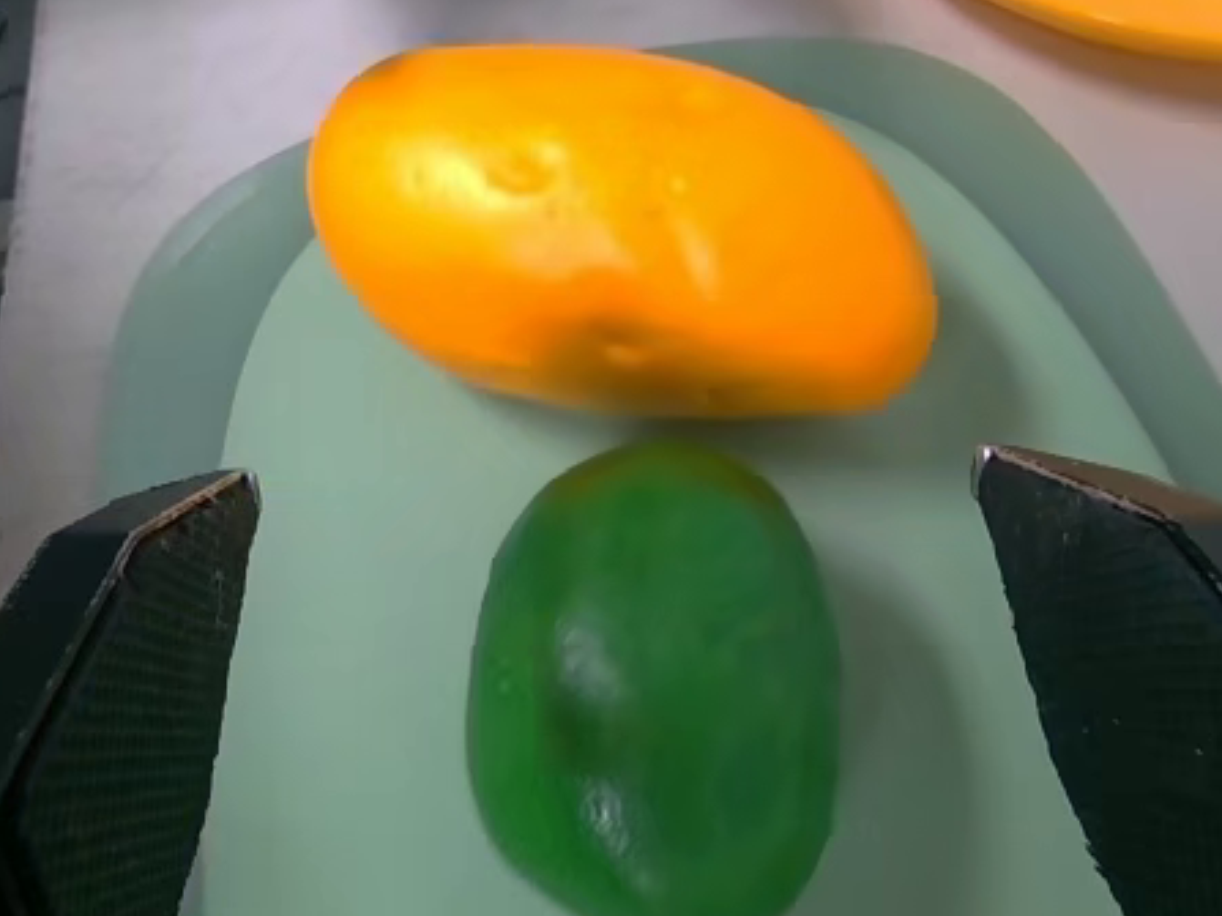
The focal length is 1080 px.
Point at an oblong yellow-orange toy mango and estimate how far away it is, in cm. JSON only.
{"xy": [591, 228], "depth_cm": 16.4}
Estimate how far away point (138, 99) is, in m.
0.27
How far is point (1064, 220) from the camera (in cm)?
21.4
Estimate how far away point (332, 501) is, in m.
0.20
